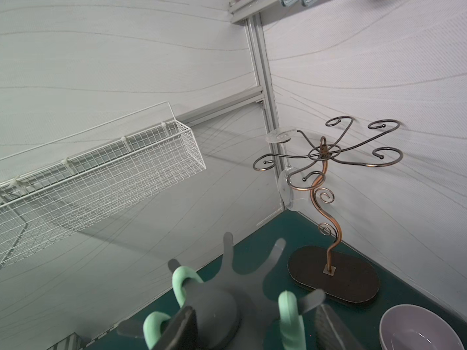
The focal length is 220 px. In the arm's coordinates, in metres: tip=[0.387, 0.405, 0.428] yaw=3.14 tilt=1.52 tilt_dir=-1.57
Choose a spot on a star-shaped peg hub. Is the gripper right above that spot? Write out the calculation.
Star-shaped peg hub: pixel (216, 317)
Spot straight below the gripper: (263, 347)
Offset right in the picture ~ -0.021 m
Offset up in the picture ~ 0.009 m
Picture right, in the arm's axes = (cos(yaw), sin(yaw)) = (cos(3.14), sin(3.14)) = (-1.000, 0.002)
Picture up, in the arm's axes = (-sin(yaw), cos(yaw)) = (-0.002, -1.000)
Move = offset right * picture right + offset up * picture up = -0.021 * (-1.000, 0.002) + 0.009 * (-0.002, -1.000) = (0.021, -0.009) m
New position = tip + move = (0.387, 0.405) + (0.021, -0.009) = (0.408, 0.396) m
Distance to move = sqrt(0.021**2 + (-0.009)**2) = 0.023 m
Lined up (within 0.02 m)? 0.023 >= 0.02, so no
